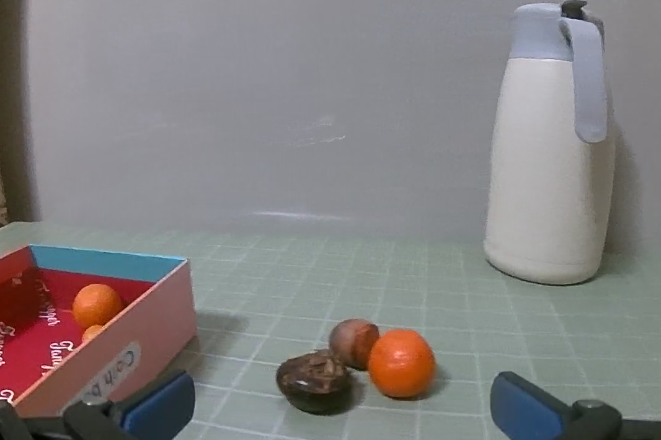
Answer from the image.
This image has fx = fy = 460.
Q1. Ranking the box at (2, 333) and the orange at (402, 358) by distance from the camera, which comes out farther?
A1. Looks like the box.

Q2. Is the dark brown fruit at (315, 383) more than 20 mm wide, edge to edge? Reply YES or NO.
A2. YES

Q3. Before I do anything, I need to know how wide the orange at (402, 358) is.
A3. Approximately 38 mm.

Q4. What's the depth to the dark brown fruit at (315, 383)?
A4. The dark brown fruit at (315, 383) sits about 238 mm away.

